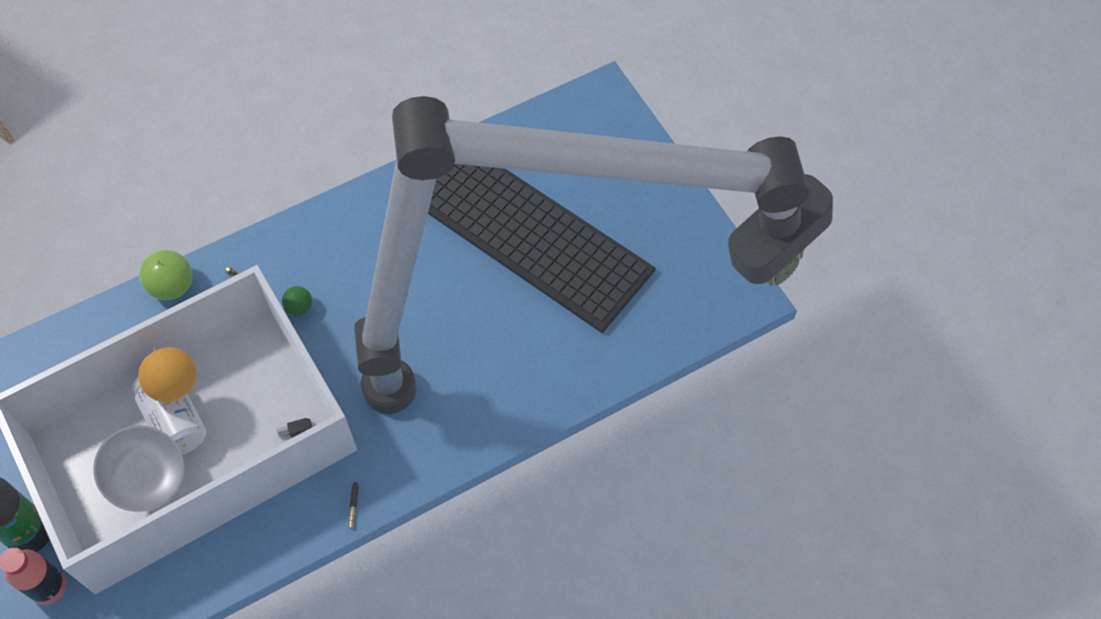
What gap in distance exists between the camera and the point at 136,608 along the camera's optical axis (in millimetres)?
1610

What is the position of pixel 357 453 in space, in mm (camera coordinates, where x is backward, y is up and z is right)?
(-1707, -196, -263)

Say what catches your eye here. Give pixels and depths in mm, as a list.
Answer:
- bowl (138,468): 1635 mm
- plug (295,427): 1708 mm

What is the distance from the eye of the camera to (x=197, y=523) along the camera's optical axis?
1615 mm

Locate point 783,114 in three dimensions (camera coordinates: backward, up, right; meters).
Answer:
(-2.914, 0.453, 0.541)

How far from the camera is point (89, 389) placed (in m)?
1.707

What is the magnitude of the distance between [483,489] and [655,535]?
13.77 inches

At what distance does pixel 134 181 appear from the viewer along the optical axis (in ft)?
9.268

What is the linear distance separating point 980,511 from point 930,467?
0.127 meters

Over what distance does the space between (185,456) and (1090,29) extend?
240.4 centimetres

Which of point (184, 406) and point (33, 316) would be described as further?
point (33, 316)

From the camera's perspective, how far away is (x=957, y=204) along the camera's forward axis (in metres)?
2.804

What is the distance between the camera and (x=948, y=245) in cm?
275.5

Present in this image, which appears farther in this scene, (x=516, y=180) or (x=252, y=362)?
(x=516, y=180)

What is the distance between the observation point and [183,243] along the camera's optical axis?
275.2 cm

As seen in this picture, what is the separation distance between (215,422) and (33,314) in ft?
3.782

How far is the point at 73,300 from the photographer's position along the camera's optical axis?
268.7 cm

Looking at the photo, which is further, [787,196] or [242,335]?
[242,335]
